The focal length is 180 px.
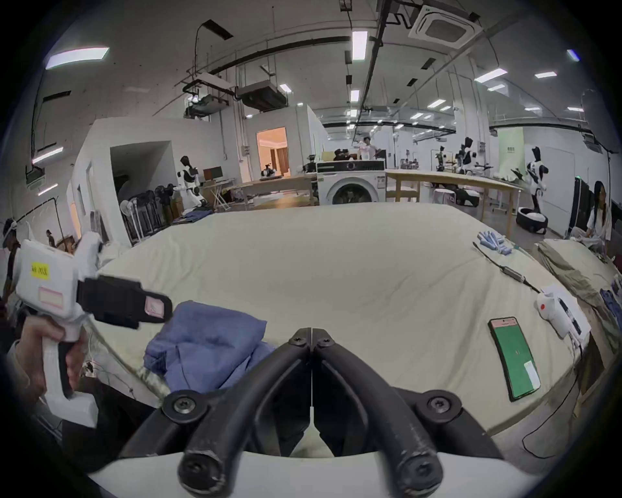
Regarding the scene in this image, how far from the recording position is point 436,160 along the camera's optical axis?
5145 mm

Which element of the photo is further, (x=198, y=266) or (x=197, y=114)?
(x=197, y=114)

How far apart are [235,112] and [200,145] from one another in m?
1.708

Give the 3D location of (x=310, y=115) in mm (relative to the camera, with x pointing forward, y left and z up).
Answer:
(5497, 9, 4794)

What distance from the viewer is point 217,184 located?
14.602 feet

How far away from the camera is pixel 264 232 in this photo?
75.5cm

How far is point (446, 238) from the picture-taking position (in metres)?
0.541

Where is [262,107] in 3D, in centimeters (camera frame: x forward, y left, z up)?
(475.0, 159.2, 463.5)

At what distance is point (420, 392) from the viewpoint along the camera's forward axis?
0.157m

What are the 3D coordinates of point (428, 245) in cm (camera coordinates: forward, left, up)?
(50.9, -37.3, 1.2)

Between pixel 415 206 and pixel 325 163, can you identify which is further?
pixel 325 163

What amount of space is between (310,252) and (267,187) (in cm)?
136.0

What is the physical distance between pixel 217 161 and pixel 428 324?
6886 millimetres

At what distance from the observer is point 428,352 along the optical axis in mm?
206

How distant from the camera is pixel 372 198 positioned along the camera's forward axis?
1.502 meters

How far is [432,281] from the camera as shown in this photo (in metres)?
0.350

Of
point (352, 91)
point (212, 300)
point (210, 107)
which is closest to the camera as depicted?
point (212, 300)

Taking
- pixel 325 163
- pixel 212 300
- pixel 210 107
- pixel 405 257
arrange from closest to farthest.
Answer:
pixel 212 300, pixel 405 257, pixel 325 163, pixel 210 107

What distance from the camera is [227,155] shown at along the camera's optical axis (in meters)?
5.416

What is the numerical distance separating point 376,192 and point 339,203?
338 millimetres

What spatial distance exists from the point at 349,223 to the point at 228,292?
55.3cm

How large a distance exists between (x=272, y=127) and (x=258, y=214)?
6.084m

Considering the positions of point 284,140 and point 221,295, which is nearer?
point 221,295
